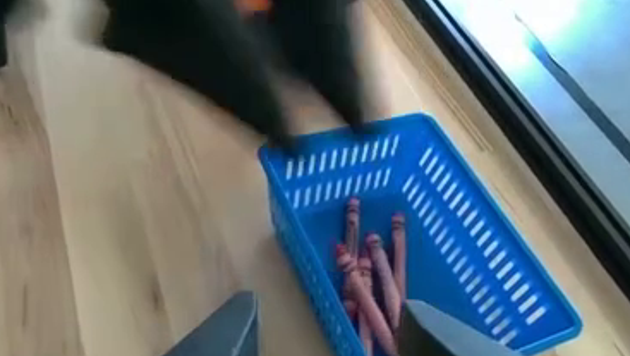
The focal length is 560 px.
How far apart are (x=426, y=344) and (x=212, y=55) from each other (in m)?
0.106

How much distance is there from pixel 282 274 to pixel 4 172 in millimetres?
177

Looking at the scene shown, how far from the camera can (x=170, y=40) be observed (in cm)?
17.0

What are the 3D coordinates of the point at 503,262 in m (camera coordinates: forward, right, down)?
(0.300, 0.101, 0.045)

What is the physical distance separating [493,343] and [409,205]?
277mm

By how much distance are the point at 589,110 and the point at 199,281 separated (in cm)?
194.4

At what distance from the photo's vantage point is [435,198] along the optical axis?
0.340 metres

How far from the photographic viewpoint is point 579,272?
0.361 meters

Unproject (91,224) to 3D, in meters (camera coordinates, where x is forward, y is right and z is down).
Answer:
(0.314, -0.128, 0.027)

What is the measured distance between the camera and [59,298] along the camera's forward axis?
282 millimetres

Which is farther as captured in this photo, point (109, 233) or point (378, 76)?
point (378, 76)

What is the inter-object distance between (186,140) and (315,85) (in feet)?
0.641

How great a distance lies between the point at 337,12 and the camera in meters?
0.188

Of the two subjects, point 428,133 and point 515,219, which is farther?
point 515,219

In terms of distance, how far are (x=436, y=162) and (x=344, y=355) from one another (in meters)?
0.132

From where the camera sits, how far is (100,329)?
0.903 feet

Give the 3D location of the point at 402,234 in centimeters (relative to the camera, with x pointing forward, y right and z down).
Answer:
(34.2, 5.3, 3.5)

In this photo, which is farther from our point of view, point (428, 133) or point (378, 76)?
point (378, 76)

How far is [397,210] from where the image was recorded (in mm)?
358

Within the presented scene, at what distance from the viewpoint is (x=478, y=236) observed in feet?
1.032

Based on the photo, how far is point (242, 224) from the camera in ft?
1.098

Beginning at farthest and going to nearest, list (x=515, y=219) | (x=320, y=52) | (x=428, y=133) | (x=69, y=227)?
(x=515, y=219)
(x=428, y=133)
(x=69, y=227)
(x=320, y=52)

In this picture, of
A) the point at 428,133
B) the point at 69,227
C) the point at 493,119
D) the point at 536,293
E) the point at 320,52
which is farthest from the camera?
the point at 493,119
